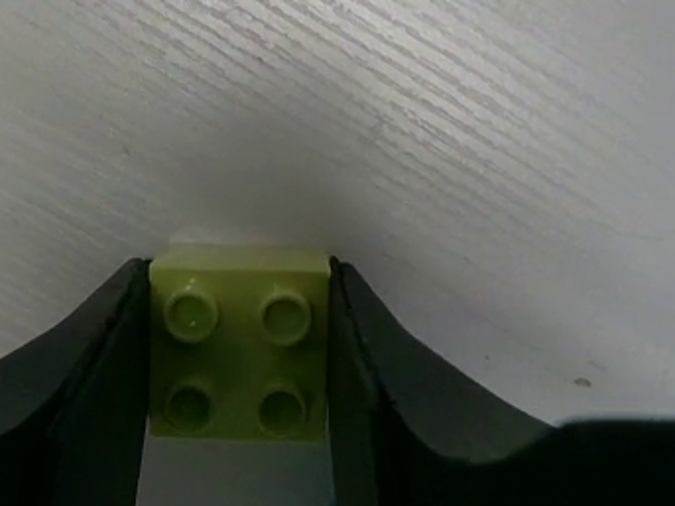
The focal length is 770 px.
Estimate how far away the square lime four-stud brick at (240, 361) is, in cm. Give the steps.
Actual span ≈ 3.4 cm
Edges: (240, 249), (240, 438)
Span in pixels = 438 - 249 = 189 px
Distance = focal length · actual span / span in pixels = 770 · 3.4 / 189 = 13.9 cm
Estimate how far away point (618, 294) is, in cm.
15.1
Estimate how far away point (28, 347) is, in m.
0.100
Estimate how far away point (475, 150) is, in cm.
14.8
